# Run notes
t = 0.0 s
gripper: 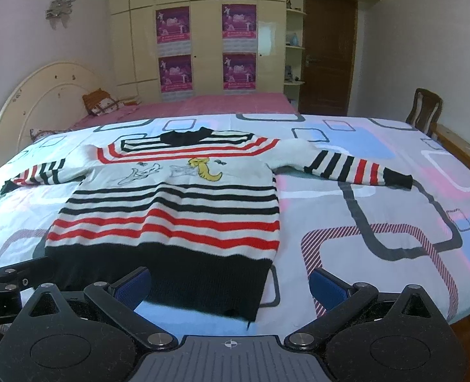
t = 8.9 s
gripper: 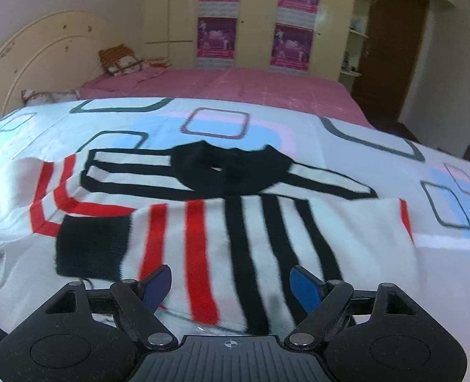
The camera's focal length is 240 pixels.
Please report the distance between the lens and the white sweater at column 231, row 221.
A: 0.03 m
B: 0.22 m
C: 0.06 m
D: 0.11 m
B
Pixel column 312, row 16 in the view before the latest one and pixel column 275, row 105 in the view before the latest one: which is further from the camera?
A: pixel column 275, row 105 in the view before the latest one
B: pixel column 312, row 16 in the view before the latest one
B
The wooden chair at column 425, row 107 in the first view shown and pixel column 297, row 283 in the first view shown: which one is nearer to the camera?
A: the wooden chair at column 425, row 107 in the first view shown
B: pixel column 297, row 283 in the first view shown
B
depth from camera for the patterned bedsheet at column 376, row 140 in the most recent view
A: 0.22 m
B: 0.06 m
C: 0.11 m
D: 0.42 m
D
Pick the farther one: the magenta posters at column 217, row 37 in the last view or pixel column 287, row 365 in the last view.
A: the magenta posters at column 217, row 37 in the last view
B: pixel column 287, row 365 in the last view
A
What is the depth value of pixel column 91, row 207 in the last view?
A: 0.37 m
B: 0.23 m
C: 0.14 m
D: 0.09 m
B
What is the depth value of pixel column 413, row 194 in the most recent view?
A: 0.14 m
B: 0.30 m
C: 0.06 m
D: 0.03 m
B
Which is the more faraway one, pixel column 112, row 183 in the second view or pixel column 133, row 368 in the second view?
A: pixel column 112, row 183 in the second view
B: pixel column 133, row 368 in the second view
A
